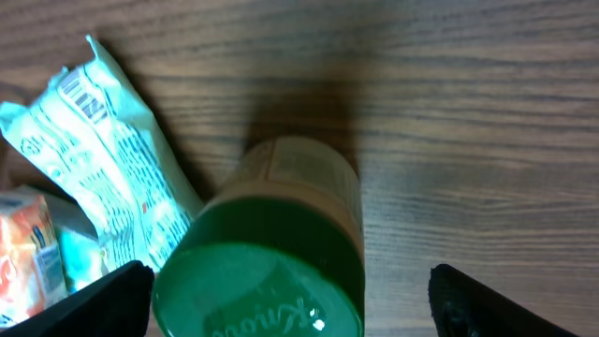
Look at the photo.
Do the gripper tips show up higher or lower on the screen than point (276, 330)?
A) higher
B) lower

A)

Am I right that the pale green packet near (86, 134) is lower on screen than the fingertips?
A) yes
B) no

B)

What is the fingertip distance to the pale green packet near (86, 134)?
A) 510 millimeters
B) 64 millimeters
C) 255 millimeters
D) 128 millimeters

D)

